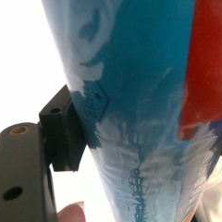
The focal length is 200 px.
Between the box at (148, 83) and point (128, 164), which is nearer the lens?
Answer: The box at (148, 83).
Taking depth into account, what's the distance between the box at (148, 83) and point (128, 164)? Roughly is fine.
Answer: 4 cm.
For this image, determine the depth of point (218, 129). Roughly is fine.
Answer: 7 cm.
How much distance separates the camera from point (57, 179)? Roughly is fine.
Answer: 27 cm.
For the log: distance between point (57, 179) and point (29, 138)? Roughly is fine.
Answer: 21 cm.
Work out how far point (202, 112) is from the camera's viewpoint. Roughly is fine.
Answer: 6 cm.
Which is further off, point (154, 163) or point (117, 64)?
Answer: Point (154, 163).
